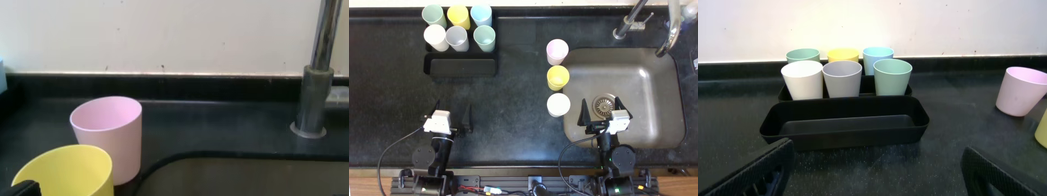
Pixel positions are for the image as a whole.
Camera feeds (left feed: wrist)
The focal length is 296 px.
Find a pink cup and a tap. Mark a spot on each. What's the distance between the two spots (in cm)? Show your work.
Pink cup: at (107, 137), depth ≈ 29.5 cm
Tap: at (326, 42), depth ≈ 35.4 cm
Difference in the image plane ≈ 27.1 cm
Depth difference = 35.4 - 29.5 = 5.9 cm
Total distance = √(difference in the image plane² + depth difference²) = √(27.1² + 5.9²) = 27.7 cm
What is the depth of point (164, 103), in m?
0.51
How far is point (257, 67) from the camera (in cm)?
48.8
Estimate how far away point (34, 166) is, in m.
0.25
